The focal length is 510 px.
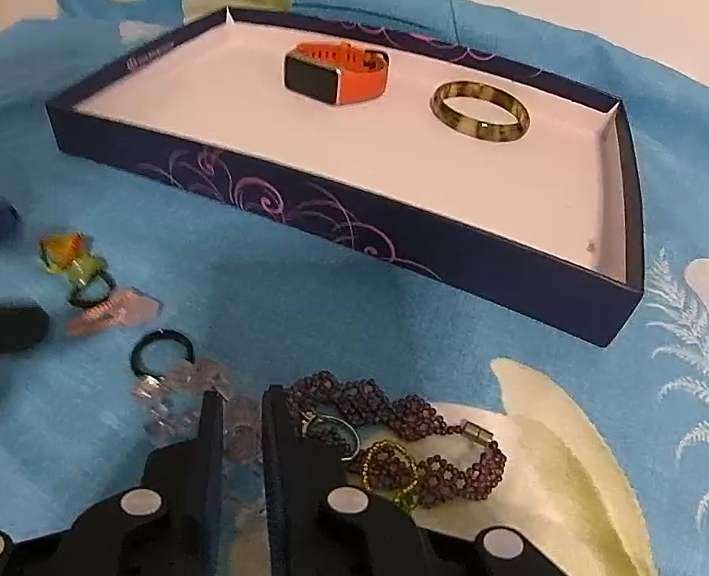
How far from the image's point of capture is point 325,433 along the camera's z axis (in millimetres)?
149

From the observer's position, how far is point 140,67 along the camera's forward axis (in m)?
0.282

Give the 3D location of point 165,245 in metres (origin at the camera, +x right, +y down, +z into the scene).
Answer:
(-0.078, -0.018, 0.199)

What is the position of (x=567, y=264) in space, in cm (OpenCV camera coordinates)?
(7.6, -0.8, 16.7)

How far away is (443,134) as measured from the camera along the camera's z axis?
0.909ft

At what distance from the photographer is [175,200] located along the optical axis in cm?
22.0

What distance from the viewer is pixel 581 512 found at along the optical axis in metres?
0.138

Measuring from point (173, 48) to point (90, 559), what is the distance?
1.102 feet

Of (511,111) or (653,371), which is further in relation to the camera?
(511,111)

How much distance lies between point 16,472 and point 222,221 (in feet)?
0.437

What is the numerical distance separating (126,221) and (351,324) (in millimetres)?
112

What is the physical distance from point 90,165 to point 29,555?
0.224 metres

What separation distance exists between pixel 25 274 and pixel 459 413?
0.179 m

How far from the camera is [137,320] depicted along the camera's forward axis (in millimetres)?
170

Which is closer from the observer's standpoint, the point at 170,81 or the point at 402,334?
the point at 402,334

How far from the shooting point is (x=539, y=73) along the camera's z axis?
29.4cm

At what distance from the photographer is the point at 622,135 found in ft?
0.855

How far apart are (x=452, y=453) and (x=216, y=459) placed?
0.084m

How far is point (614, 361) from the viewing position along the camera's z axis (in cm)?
18.0

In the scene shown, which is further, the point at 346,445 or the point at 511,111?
the point at 511,111

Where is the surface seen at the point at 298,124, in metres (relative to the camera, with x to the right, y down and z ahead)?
(-0.029, -0.092, 0.272)

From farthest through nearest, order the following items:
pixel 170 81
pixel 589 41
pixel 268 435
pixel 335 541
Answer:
pixel 589 41, pixel 170 81, pixel 268 435, pixel 335 541

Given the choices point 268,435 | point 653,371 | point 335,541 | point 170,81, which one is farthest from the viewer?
point 170,81
